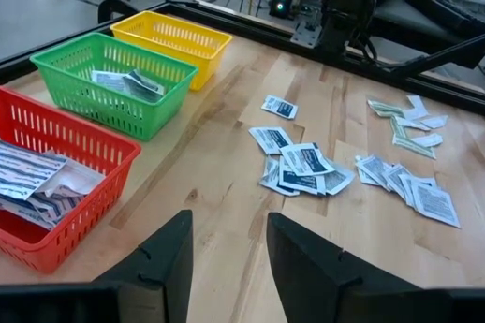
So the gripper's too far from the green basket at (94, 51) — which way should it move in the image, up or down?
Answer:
Up
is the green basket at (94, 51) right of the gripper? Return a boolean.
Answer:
False
